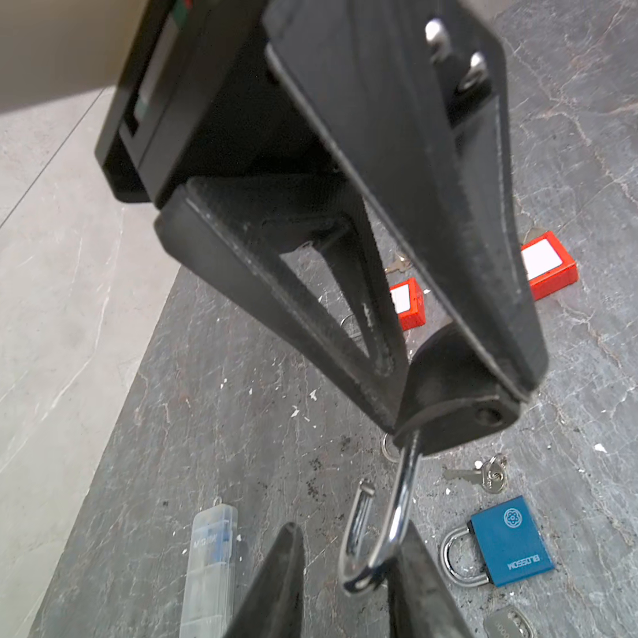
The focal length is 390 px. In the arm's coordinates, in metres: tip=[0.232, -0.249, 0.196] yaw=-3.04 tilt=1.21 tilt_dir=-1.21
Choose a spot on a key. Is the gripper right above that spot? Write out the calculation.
Key: pixel (508, 631)
Going straight down, the gripper lands at: (526, 606)
Offset right in the image: about -0.012 m
Offset up in the image: about -0.010 m
Image right, in the arm's axes = (cos(yaw), sin(yaw)) = (cos(-3.04), sin(-3.04)) = (-0.995, -0.101)
Image up, in the arm's axes = (-sin(yaw), cos(yaw)) = (0.101, -0.995)
Move = offset right * image right + offset up * image up = -0.012 * (-0.995, -0.101) + (-0.010) * (0.101, -0.995) = (0.011, 0.011) m
Goal = tip + move = (0.232, -0.249) + (0.011, 0.011) = (0.243, -0.238) m
Distance to move = sqrt(0.011^2 + 0.011^2) = 0.016 m
Lined up (within 0.02 m)? 0.016 < 0.02, so yes
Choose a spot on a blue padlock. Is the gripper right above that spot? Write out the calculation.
Blue padlock: pixel (504, 530)
Going straight down, the gripper lands at: (526, 606)
Offset right in the image: about 0.001 m
Offset up in the image: about 0.034 m
Image right, in the arm's axes = (cos(yaw), sin(yaw)) = (cos(-3.04), sin(-3.04)) = (-0.995, -0.101)
Image up, in the arm's axes = (-sin(yaw), cos(yaw)) = (0.101, -0.995)
Move = offset right * image right + offset up * image up = 0.001 * (-0.995, -0.101) + 0.034 * (0.101, -0.995) = (0.002, -0.034) m
Goal = tip + move = (0.232, -0.249) + (0.002, -0.034) = (0.234, -0.283) m
Distance to move = sqrt(0.002^2 + (-0.034)^2) = 0.034 m
Lined up (within 0.02 m)? 0.034 >= 0.02, so no
